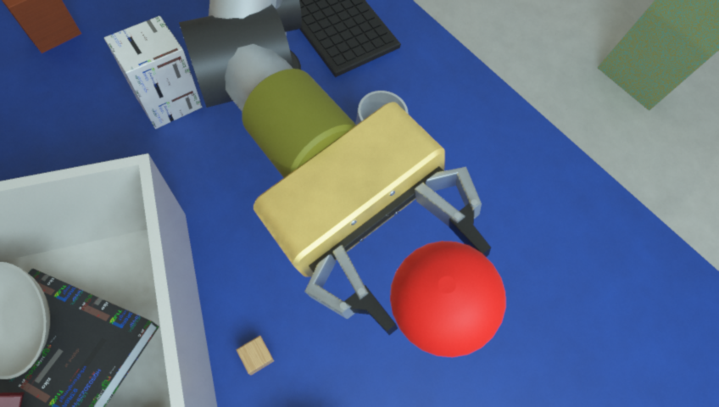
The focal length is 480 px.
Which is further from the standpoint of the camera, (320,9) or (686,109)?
(686,109)

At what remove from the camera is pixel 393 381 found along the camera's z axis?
0.596m

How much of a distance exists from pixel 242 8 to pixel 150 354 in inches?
16.46

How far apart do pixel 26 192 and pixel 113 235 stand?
15.4 centimetres

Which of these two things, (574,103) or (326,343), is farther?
(574,103)

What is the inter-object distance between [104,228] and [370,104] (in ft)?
1.243

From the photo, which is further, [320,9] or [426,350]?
[320,9]

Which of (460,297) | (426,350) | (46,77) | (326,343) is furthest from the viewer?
(46,77)

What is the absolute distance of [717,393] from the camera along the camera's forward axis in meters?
0.633

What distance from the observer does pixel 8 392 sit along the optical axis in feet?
1.616

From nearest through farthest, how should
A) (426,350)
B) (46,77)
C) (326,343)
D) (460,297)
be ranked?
(460,297) < (426,350) < (326,343) < (46,77)

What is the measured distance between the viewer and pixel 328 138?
0.347 metres

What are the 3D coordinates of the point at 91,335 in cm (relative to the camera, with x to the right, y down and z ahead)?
(-29.1, 14.3, 51.6)

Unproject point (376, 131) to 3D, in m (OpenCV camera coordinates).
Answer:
(0.013, -0.053, 0.348)

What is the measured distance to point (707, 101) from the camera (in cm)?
190.0

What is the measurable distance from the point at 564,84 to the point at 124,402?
182.6 cm

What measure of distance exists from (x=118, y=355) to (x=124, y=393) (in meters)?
0.090

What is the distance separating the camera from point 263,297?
62.0cm

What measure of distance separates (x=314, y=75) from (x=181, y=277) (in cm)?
40.0

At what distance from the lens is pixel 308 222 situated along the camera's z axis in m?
0.327

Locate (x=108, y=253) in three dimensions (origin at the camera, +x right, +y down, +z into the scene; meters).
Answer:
(-0.327, 0.064, 0.618)

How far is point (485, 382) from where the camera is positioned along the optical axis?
0.607 m

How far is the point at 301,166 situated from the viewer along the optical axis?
34.6 centimetres
